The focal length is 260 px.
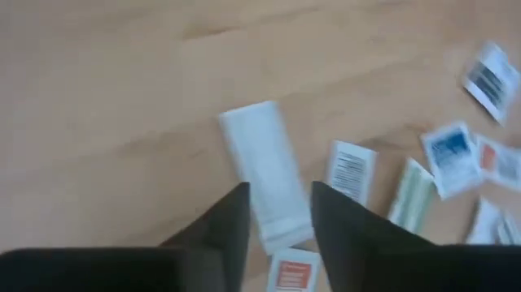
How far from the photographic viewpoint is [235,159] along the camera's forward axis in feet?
0.494

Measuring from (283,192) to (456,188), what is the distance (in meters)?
0.147

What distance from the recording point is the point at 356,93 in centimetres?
18.1

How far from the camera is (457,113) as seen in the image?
211 millimetres

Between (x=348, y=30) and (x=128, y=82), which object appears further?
(x=348, y=30)

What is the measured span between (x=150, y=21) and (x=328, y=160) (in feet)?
0.434

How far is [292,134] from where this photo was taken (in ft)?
0.535

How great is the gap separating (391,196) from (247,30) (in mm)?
148

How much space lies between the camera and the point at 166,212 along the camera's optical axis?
0.137m

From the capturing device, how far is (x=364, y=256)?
0.068m

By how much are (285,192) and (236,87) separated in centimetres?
6.9

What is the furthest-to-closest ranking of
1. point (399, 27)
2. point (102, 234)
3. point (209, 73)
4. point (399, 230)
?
point (399, 27) > point (209, 73) > point (102, 234) > point (399, 230)

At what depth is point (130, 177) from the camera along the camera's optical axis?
0.437 feet

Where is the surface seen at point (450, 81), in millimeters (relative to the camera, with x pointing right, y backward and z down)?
(155, -210, -53)

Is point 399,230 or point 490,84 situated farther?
point 490,84

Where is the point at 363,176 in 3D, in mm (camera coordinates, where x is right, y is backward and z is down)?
(71, -178, 20)

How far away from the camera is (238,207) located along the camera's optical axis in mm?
81

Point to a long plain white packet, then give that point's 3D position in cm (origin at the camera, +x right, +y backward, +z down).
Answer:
[264, 173], at (0.4, -15.6, 1.6)
